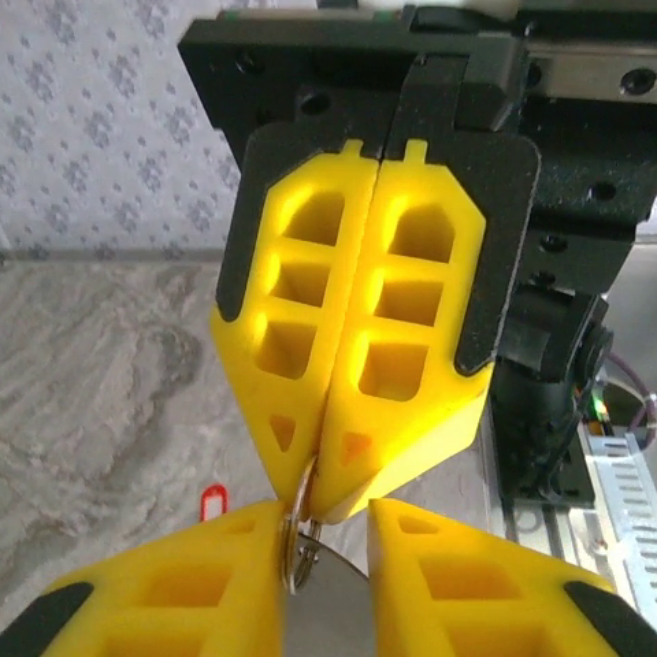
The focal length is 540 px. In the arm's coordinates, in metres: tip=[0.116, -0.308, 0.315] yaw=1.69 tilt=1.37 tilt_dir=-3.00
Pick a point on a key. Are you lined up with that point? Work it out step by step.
Key: pixel (294, 546)
Where the gripper would land, going straight down: (326, 531)
Offset right in the picture ≈ -0.005 m
Offset up in the picture ≈ -0.004 m
Picture right, in the arm's axes = (cos(yaw), sin(yaw)) = (cos(1.69), sin(1.69)) = (-0.119, 0.993)
Picture up, in the arm's axes = (-sin(yaw), cos(yaw)) = (-0.993, -0.119)
Move = offset right × picture right + offset up × picture up = -0.005 × (-0.119, 0.993) + (-0.004) × (-0.993, -0.119) = (0.005, -0.004) m
New position = tip + move = (0.116, -0.308) + (0.005, -0.004) = (0.121, -0.312) m
Length of the move = √(0.005² + (-0.004)²) = 0.006 m
Lined up (within 0.02 m)? 0.006 < 0.02, so yes
